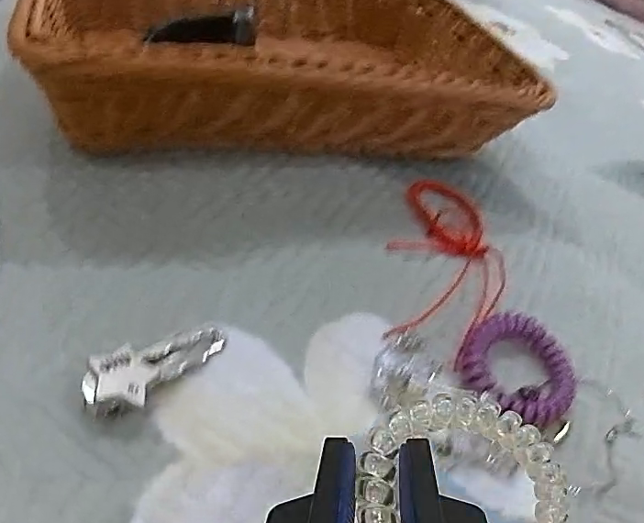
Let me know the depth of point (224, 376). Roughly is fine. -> 0.19 metres
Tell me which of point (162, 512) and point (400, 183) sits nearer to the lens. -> Point (162, 512)
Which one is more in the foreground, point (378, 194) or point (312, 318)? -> Point (312, 318)
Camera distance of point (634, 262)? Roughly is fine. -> 0.32 metres
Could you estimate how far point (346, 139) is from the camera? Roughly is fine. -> 0.29 metres
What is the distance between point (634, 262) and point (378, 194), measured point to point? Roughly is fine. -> 0.17 metres
